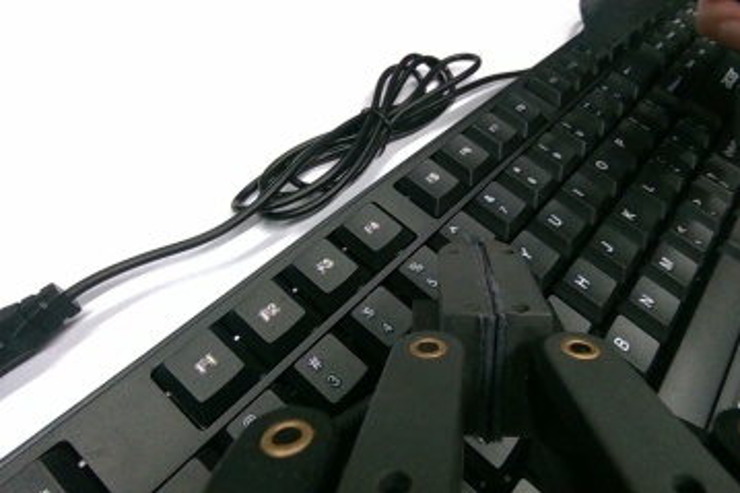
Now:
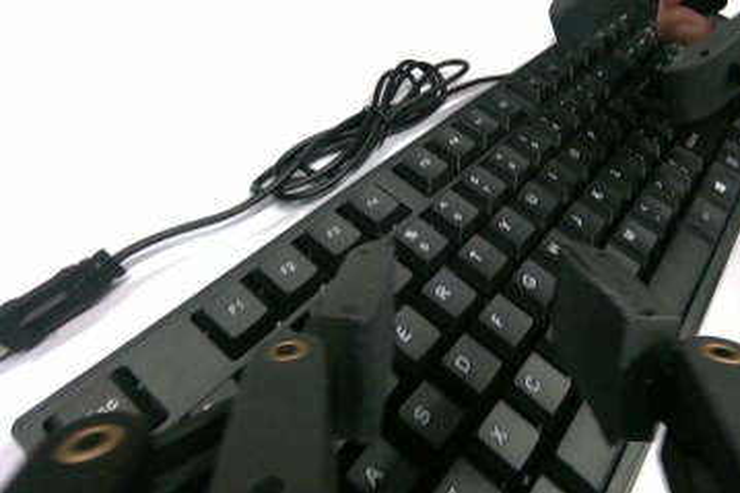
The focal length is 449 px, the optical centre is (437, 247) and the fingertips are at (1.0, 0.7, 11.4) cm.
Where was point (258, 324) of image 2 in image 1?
[233, 383]
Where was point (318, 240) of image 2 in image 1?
[307, 274]
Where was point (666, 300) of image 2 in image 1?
[709, 338]
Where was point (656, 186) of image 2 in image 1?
[695, 204]
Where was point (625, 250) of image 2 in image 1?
[662, 282]
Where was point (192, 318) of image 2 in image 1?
[153, 376]
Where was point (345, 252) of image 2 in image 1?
[338, 289]
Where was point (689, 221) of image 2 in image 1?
[732, 245]
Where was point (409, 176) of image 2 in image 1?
[414, 193]
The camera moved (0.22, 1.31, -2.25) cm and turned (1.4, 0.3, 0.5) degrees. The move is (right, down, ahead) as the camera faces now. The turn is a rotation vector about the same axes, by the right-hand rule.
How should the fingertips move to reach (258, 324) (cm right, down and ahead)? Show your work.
Same point in image 1: (233, 383)
Lens distortion: small
Corrected for the turn = (233, 383) rotated by (-1.4, -0.3, -0.5) degrees = (230, 397)
Parallax in y = 397 - 324 = 73 px
Pixels from centre = 397 - 247 = 150 px
Depth = (focal length * move down - pixels from centre * move ahead) / parallax = (449 * 1.31 - 150 * (-2.25)) / 73 = (588.19 - (-337.5)) / 73 = 925.69 / 73 = 12.7 cm
Right of the camera = (x - centre x) * depth / focal length = (258 - 437) * 12.7 / 449 = -5.1 cm
Down from the camera = (y - centre y) * depth / focal length = (324 - 247) * 12.7 / 449 = 2.2 cm
Offset = (right, down, depth) - fingertips = (-5.1, 2.2, 12.7) - (1.0, 0.7, 11.4) = (-6.1, 1.5, 1.3) cm
Would the fingertips close on that exact spot? no
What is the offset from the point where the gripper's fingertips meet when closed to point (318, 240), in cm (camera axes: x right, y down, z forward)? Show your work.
Same point in image 1: (307, 274)
Lens distortion: small
Corrected for the turn = (307, 274) rotated by (-1.4, -0.3, -0.5) degrees = (305, 286)
Parallax in y = 286 - 240 = 46 px
Pixels from centre = 286 - 247 = 39 px
Depth = (focal length * move down - pixels from centre * move ahead) / parallax = (449 * 1.31 - 39 * (-2.25)) / 46 = (588.19 - (-87.75)) / 46 = 675.94 / 46 = 14.7 cm
Right of the camera = (x - centre x) * depth / focal length = (318 - 437) * 14.7 / 449 = -3.9 cm
Down from the camera = (y - centre y) * depth / focal length = (240 - 247) * 14.7 / 449 = -0.2 cm
Offset = (right, down, depth) - fingertips = (-3.9, -0.2, 14.7) - (1.0, 0.7, 11.4) = (-4.9, -0.9, 3.3) cm
Would the fingertips close on that exact spot? no
